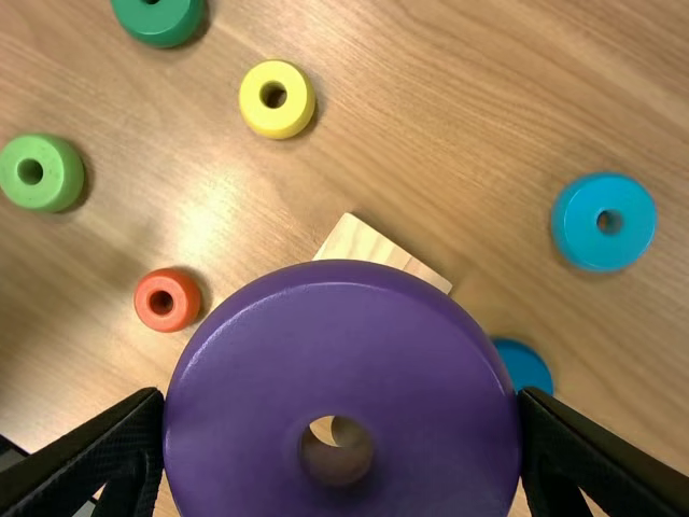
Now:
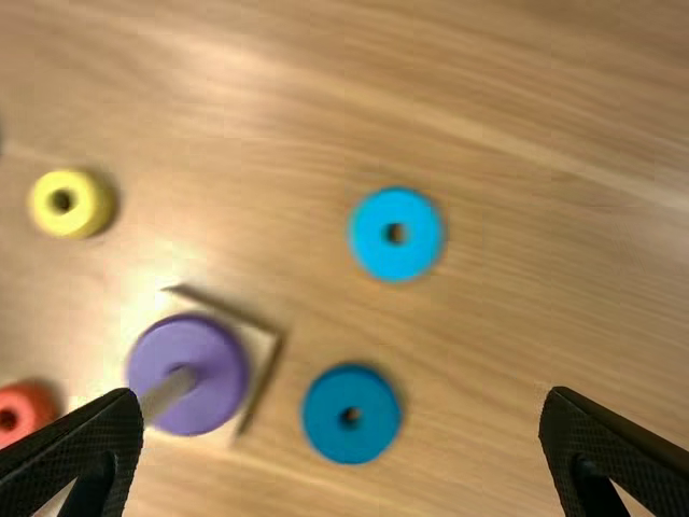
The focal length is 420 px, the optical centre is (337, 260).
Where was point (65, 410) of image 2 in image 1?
[208, 308]
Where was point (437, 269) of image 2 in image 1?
[629, 270]
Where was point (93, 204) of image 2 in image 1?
[303, 106]
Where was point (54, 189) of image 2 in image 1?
[269, 79]
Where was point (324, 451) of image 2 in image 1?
hidden
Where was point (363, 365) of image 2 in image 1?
[525, 344]
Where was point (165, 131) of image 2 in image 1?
[388, 50]
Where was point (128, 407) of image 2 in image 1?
on the gripper
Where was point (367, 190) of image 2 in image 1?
[581, 167]
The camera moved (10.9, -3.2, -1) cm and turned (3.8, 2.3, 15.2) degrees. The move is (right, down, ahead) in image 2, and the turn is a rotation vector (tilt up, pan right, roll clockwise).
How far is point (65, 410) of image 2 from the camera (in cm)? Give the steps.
Match in image 1: (208, 308)
Lens distortion: small
Without the rotation = (208, 308) rotated by (-3.8, -2.3, -15.2) degrees = (209, 372)
Parallax in x = 209 - 65 = 144 px
Pixels from centre = 209 - 337 = -128 px
Depth = (focal length × move right - pixels from centre × move ahead) / parallax = (420 × 10.9 - (-128) × (-1)) / 144 = (4578 - 128) / 144 = 4450 / 144 = 30.9 cm
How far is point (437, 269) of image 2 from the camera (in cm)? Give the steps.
Match in image 1: (629, 270)
Lens distortion: small
Without the rotation = (629, 270) rotated by (-3.8, -2.3, -15.2) degrees = (601, 224)
Parallax in x = 601 - 437 = 164 px
Pixels from centre = 601 - 337 = 264 px
Depth = (focal length × move right - pixels from centre × move ahead) / parallax = (420 × 10.9 - 264 × (-1)) / 164 = (4578 - (-264)) / 164 = 4842 / 164 = 29.5 cm
